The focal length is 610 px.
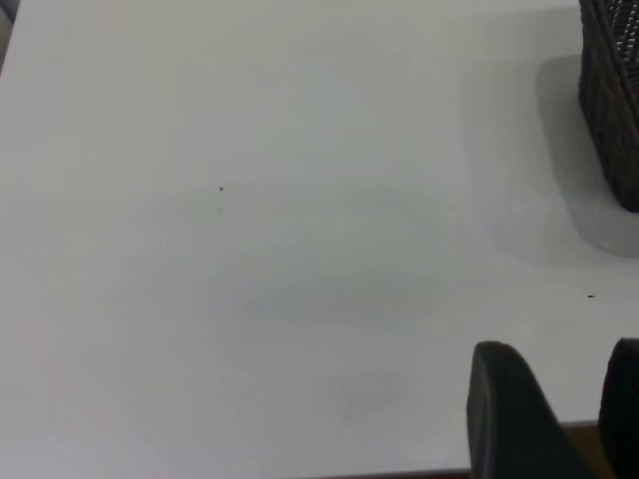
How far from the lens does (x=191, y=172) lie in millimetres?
525

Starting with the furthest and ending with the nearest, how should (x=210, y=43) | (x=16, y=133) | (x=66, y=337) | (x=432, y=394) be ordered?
(x=210, y=43)
(x=16, y=133)
(x=66, y=337)
(x=432, y=394)

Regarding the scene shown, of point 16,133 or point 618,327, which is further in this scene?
point 16,133

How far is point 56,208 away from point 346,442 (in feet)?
1.005

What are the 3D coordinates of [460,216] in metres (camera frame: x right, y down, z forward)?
(0.109, -0.025, 0.495)

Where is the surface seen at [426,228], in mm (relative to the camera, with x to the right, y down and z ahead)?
(81, -15, 491)

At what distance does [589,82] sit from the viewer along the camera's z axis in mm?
496

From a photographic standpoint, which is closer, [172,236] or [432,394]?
[432,394]

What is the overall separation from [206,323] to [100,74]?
0.278 m

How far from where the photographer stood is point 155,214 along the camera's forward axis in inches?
19.97

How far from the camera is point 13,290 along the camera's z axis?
0.481 m

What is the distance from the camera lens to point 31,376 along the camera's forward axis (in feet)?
1.474

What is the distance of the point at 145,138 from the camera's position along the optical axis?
543 mm

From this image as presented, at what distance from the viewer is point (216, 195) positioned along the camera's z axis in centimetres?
51.3

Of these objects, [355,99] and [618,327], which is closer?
[618,327]

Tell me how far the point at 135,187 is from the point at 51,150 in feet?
0.293

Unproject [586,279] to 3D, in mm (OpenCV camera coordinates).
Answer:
(196, 25, 466)

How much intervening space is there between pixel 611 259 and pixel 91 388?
0.399 metres

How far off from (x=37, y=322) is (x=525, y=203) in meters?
0.393

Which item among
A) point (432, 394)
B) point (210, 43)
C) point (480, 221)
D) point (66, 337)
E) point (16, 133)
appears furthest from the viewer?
point (210, 43)

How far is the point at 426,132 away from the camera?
534mm

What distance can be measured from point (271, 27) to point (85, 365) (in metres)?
0.357

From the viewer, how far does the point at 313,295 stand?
468mm
